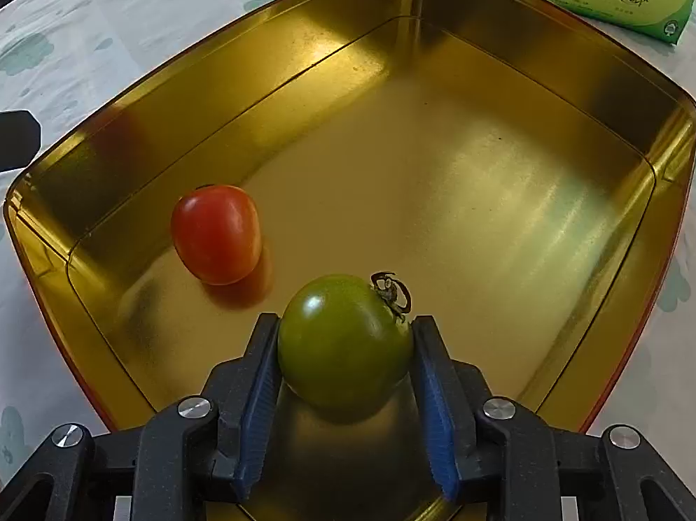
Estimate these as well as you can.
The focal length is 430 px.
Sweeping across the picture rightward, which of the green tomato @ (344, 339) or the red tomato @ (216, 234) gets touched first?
The red tomato.

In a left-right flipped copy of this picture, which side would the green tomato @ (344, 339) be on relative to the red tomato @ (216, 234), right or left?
Left.

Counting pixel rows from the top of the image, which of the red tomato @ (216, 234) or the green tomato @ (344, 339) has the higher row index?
The green tomato.

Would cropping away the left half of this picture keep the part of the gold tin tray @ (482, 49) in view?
Yes.

